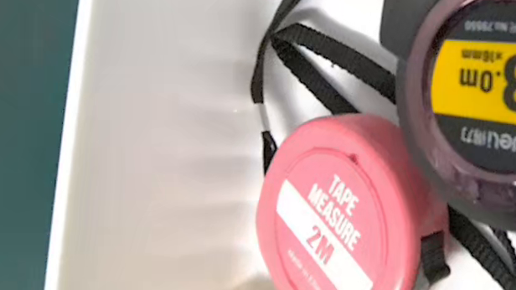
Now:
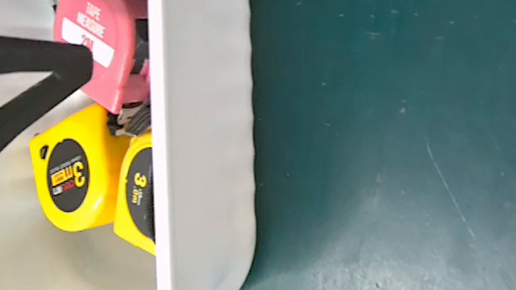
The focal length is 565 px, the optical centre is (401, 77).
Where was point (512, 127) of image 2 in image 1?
out of view
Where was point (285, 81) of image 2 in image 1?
hidden
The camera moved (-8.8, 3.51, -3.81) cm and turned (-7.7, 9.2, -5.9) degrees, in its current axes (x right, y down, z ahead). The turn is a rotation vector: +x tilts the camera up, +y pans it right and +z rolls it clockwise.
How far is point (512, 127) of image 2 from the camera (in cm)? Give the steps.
Match in image 1: out of view, so can't triangulate
Depth ≈ 22.2 cm
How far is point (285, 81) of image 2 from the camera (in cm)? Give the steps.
Match in image 1: hidden, so can't triangulate
Depth ≈ 26.7 cm
